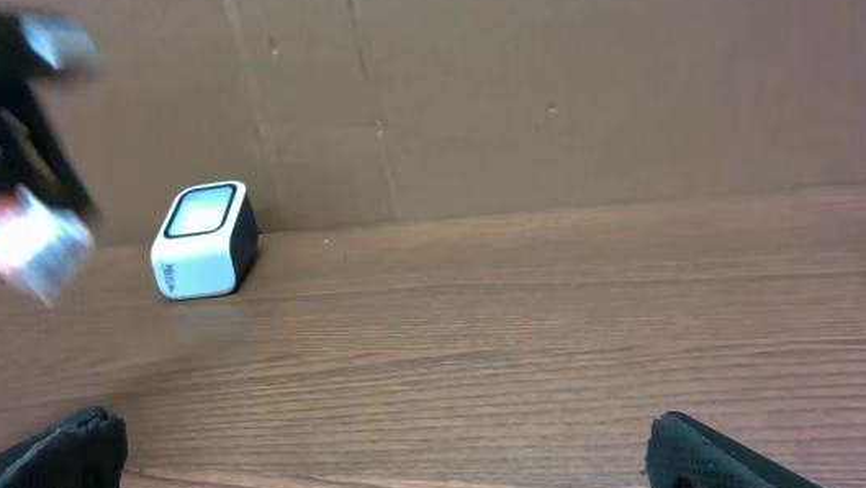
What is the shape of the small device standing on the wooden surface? A cube with rounded edges
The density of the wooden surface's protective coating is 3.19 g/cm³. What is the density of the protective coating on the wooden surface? 3.19 g/cm³
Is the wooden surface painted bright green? No, the wooden surface is brown.
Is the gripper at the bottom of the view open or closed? Open
Along the line the hand is pointing, how far ahead of the fingertips does the spot at x=33, y=248 lie, in metres? 0.191 metres.
